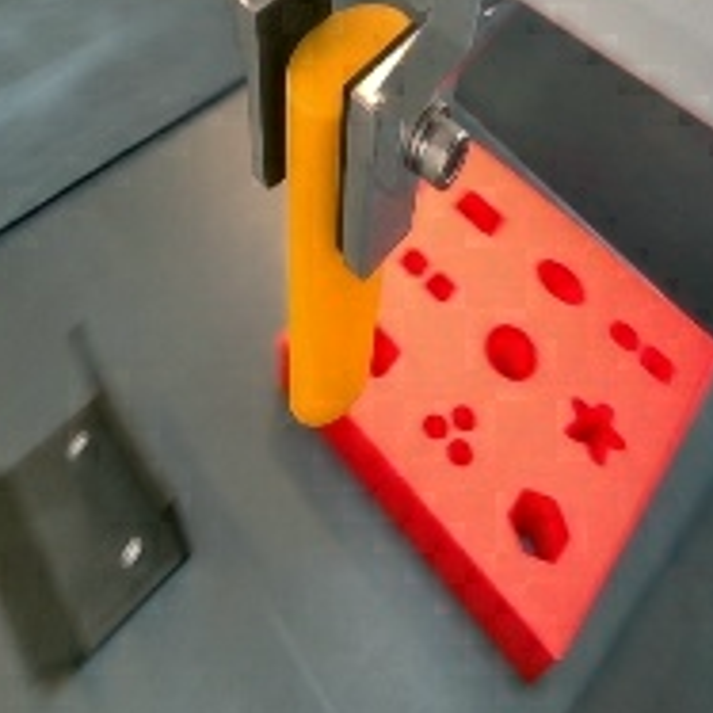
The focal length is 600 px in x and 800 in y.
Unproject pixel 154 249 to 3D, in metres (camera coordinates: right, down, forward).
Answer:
(-0.178, -0.070, 0.506)

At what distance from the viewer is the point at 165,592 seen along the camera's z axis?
39.1cm

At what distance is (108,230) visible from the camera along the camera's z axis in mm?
510

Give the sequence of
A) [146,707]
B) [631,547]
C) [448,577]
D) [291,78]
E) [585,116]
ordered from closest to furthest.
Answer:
[291,78] < [146,707] < [448,577] < [631,547] < [585,116]

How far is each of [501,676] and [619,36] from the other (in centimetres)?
38.0

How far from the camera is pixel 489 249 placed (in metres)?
0.473

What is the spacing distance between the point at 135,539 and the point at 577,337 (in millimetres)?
330

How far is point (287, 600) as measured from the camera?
39.8cm

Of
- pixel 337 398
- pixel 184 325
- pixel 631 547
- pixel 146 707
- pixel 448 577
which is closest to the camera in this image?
pixel 337 398

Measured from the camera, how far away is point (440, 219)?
48.2 centimetres

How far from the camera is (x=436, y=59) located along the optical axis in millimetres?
109

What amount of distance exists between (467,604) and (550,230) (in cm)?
23.0

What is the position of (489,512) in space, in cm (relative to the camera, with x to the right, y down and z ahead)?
(8.2, 7.3, 38.4)

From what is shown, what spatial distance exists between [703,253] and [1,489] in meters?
0.551

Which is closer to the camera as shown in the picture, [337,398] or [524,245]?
[337,398]

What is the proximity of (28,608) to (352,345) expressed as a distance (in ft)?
0.923

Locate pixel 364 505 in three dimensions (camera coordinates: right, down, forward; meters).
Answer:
(0.005, 0.079, 0.430)

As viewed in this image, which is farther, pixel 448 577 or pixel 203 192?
pixel 203 192

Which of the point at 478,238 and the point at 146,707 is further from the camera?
the point at 478,238

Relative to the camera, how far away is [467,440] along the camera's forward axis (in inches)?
15.86

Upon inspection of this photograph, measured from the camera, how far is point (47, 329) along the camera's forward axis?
1.519 ft

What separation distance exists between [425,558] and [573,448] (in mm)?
113

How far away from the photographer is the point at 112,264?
496 mm
